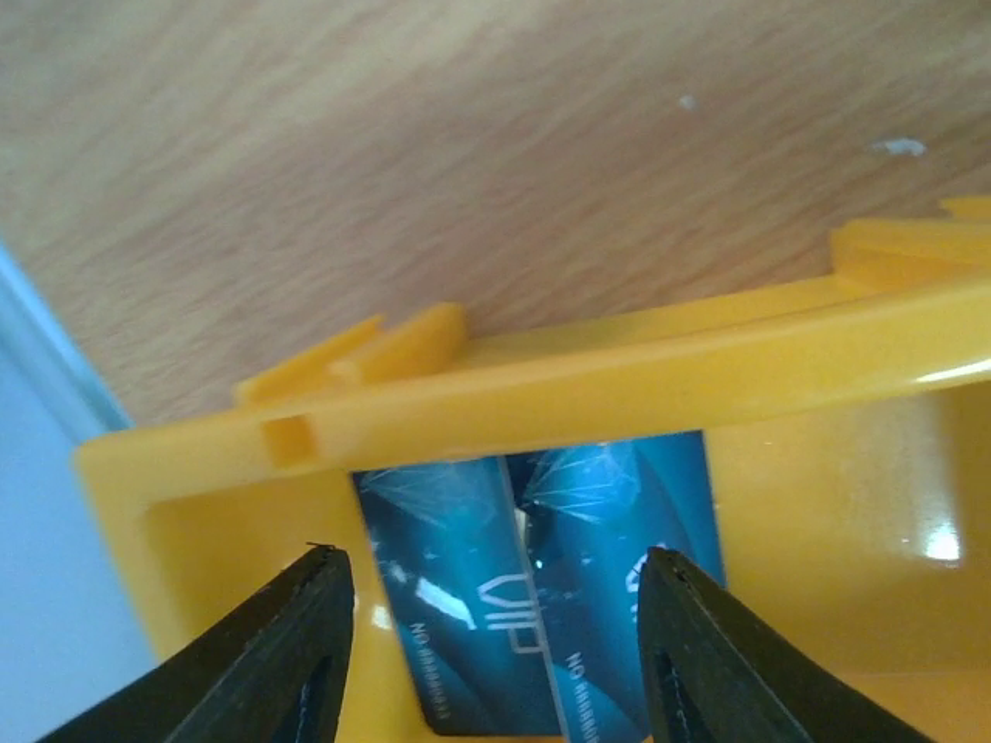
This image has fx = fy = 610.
So, is the blue credit card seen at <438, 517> within 50 mm of the straight line the gripper's pointing along? Format: JSON
=> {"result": true}
With the camera as the reference point, is the yellow divided bin seen at <838, 390> farther or closer than the blue credit card? Format: JSON
=> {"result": "closer"}
As pictured, is the yellow divided bin seen at <838, 390> to the left or the right of the gripper fingers? Format: JSON
=> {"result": "right"}
